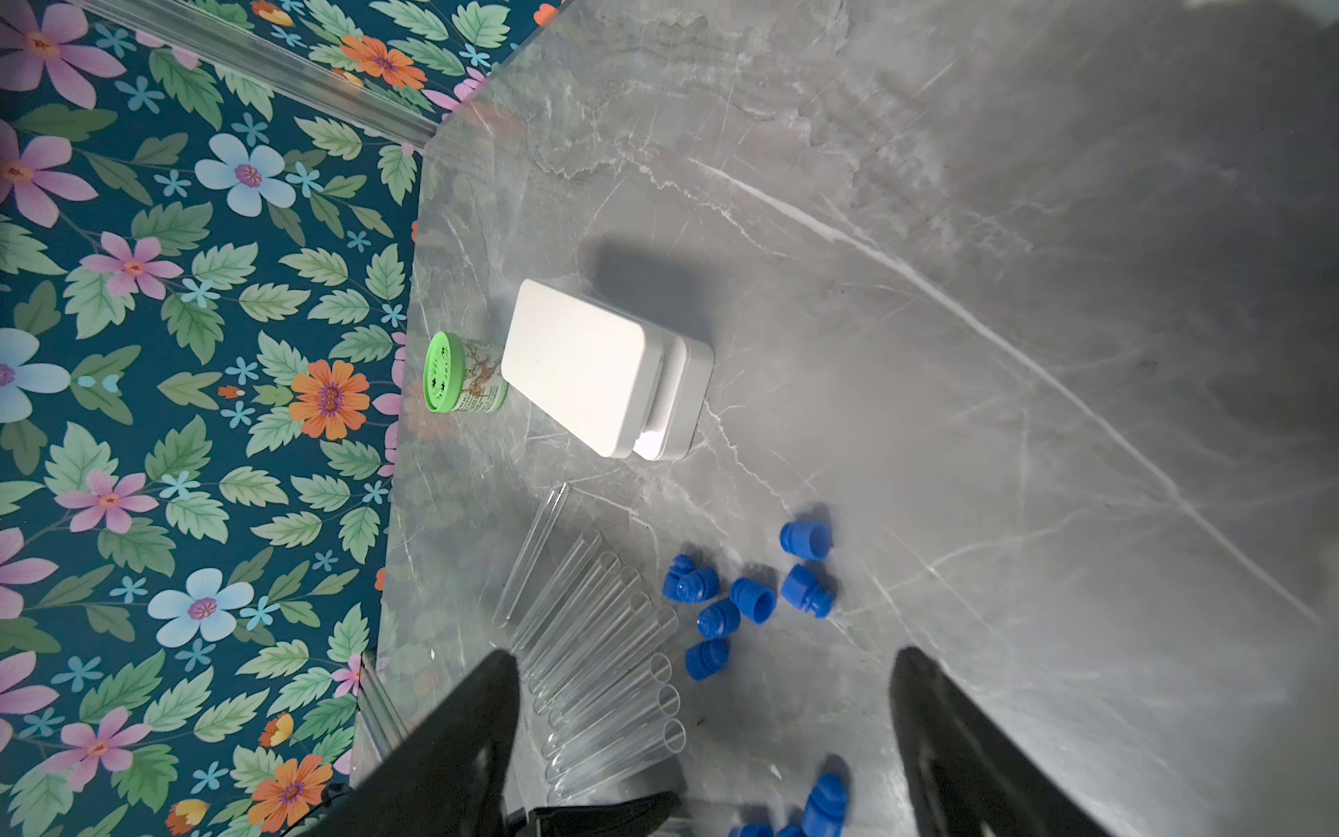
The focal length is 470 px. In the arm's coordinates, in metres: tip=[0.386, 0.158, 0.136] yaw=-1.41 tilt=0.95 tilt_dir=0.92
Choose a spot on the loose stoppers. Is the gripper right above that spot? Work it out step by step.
Loose stoppers: at (754, 598)
Going straight down, the gripper lands at: (913, 590)
Gap right in the picture: about -0.066 m
Gap up in the picture: about -0.011 m
Picture right, in the arm's axes = (cos(yaw), sin(yaw)) = (cos(-1.41), sin(-1.41)) = (0.160, -0.987)
Picture up, in the arm's axes = (-sin(yaw), cos(yaw)) = (0.987, 0.160)
Move = gap right * picture right + gap up * picture up = -0.066 * (0.160, -0.987) + (-0.011) * (0.987, 0.160) = (-0.021, 0.063) m
New position = tip + move = (0.386, 0.158) + (-0.021, 0.063) = (0.365, 0.221) m
Distance to move = sqrt((-0.021)^2 + 0.063^2) = 0.066 m
Lined up (within 0.02 m)? 0.066 >= 0.02, so no
